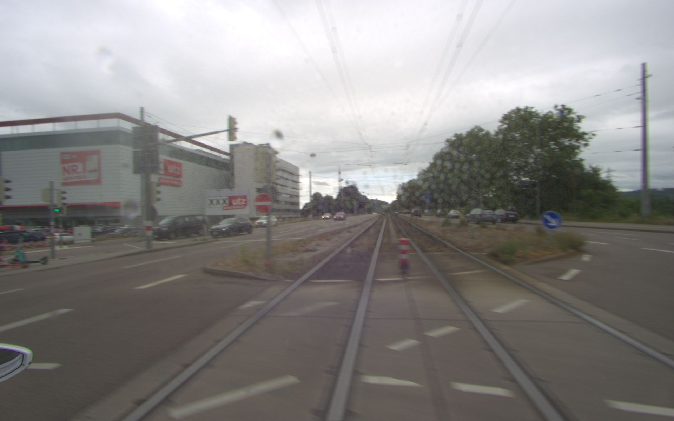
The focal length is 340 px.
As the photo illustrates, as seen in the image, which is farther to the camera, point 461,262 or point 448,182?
point 448,182

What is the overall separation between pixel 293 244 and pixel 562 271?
9.57 m

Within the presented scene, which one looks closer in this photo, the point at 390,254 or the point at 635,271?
the point at 635,271

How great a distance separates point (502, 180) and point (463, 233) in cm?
3697

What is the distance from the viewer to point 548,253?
991cm

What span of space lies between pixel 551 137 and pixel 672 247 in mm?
36120

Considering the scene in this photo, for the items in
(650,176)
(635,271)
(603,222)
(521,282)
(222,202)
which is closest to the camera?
(521,282)

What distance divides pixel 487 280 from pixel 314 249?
27.3 feet

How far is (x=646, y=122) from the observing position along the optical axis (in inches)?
1077

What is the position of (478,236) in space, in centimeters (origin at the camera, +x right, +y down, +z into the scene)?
(764, 101, 1870)

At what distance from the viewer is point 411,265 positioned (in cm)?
933

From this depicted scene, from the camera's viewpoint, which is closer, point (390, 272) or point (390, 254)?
point (390, 272)

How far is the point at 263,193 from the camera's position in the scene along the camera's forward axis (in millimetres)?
10521

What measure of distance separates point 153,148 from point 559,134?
44.8 m

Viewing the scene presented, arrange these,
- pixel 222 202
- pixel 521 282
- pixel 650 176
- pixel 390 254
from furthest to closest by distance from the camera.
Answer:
1. pixel 222 202
2. pixel 650 176
3. pixel 390 254
4. pixel 521 282

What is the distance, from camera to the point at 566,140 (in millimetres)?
45079

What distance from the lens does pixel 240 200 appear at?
58.5 m

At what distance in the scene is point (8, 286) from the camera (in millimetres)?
8399

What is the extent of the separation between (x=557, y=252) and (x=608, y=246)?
4.25 m

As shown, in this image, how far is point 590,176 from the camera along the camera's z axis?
37.3 metres

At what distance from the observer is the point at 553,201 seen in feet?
129

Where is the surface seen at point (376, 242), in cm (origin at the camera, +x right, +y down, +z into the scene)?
(203, 127, 1793)

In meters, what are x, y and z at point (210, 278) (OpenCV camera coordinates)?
(-3.00, 1.39, 8.15)
